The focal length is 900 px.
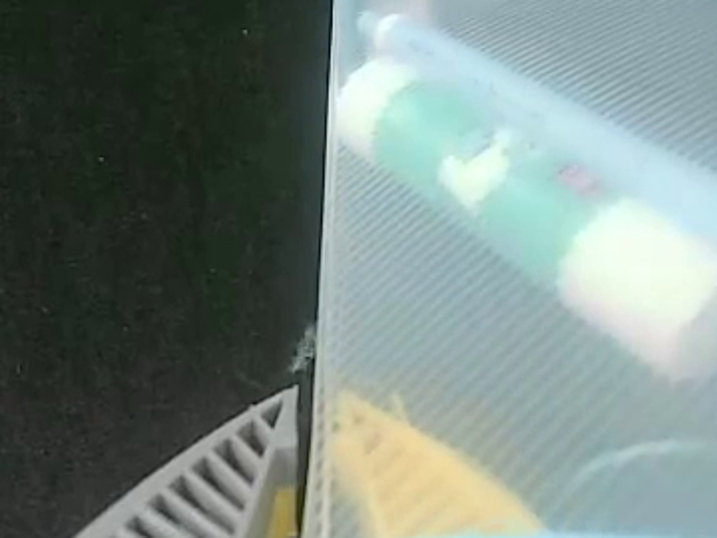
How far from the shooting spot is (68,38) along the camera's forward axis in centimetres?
24.4

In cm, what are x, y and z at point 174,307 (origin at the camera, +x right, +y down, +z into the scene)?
(-5.1, 1.1, 25.3)

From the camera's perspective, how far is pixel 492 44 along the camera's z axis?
217 millimetres

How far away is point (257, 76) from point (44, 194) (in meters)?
0.066

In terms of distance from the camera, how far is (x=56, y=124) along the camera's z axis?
0.248 metres

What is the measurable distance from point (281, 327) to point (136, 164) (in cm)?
5.9

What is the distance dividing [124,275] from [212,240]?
2.6cm

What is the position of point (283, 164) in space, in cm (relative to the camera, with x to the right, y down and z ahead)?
(-2.0, -2.8, 24.6)

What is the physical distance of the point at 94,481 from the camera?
0.259 m

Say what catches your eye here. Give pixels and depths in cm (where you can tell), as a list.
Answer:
- green-and-white glue stick (538, 212)
- pouch (686, 60): 21.0 cm

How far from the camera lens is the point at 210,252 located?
250 mm

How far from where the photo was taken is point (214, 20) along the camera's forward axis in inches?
9.56

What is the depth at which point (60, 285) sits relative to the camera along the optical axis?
253mm

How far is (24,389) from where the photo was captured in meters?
0.257
